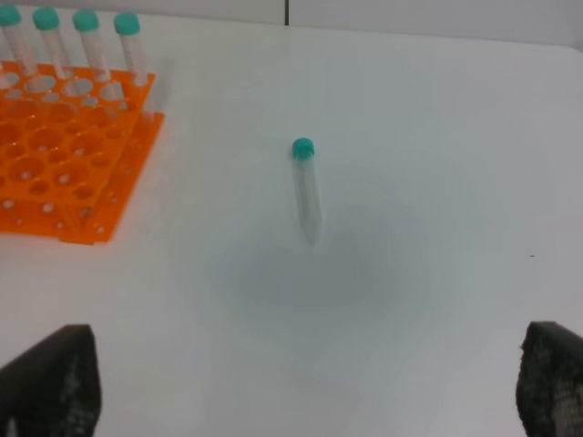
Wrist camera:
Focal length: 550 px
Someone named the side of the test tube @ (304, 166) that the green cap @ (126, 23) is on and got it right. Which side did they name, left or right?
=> Left
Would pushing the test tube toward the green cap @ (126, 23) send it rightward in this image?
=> No
